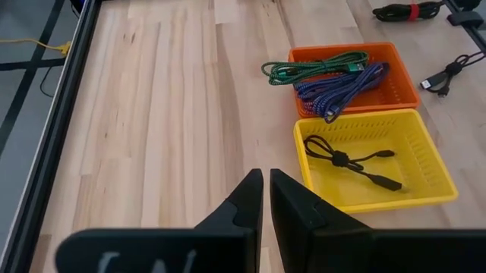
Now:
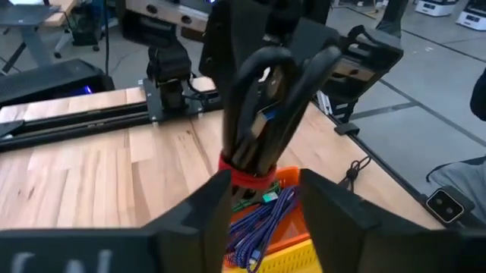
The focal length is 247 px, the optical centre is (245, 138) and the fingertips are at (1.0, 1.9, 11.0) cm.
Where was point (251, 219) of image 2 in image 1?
[333, 82]
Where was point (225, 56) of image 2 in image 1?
out of view
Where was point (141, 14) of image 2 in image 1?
out of view
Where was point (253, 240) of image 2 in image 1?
[333, 96]
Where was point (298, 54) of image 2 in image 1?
out of view
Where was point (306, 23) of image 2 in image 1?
out of view
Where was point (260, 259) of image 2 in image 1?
[337, 114]
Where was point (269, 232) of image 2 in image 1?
[350, 95]
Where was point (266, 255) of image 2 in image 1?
[342, 113]
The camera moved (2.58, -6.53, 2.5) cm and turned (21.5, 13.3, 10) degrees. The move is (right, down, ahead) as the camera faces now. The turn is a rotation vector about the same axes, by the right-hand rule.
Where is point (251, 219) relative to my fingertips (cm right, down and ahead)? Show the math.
Match in image 1: (333, 82)
Lens distortion: small
Without the rotation = (333, 82) rotated by (-21.5, -13.3, -10) degrees = (269, 168)
Shift in y = 168 - 219 = -51 px
Pixels from centre = 168 - 138 = 30 px
Depth = (focal length * move down - pixels from centre * move ahead) / shift = (247 * (-6.53) - 30 * 2.5) / (-51) = (-1612.91 - 75) / (-51) = -1687.91 / (-51) = 33.1 cm
Right of the camera = (x - centre x) * depth / focal length = (251 - 245) * 33.1 / 247 = 0.8 cm
Down from the camera = (y - centre y) * depth / focal length = (219 - 138) * 33.1 / 247 = 10.9 cm
From the fingertips = (right, down, depth) - fingertips = (0.8, 10.9, 33.1) - (1.0, 1.9, 11.0) = (-0.2, 9.0, 22.1) cm
Between the fingers? no
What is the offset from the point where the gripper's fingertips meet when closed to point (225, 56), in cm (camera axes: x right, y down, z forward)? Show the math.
Match in image 1: out of view, so can't triangulate
Depth by eye ~ 15.3 cm
Right of the camera = (x - centre x) * depth / focal length = (225 - 245) * 15.3 / 247 = -1.2 cm
Down from the camera = (y - centre y) * depth / focal length = (56 - 138) * 15.3 / 247 = -5.1 cm
From the fingertips = (right, down, depth) - fingertips = (-1.2, -5.1, 15.3) - (1.0, 1.9, 11.0) = (-2.2, -7.0, 4.3) cm
Between the fingers? no
